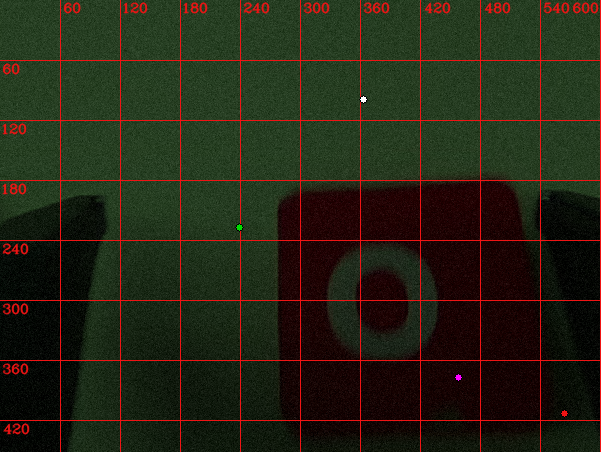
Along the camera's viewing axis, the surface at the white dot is 0.111m out.
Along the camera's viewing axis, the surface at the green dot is 0.108m out.
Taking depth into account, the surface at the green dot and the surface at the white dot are 0.026m apart.
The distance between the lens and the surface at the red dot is 0.103m.
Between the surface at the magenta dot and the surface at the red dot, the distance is 0.017m.
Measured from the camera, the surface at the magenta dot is 0.095m away.
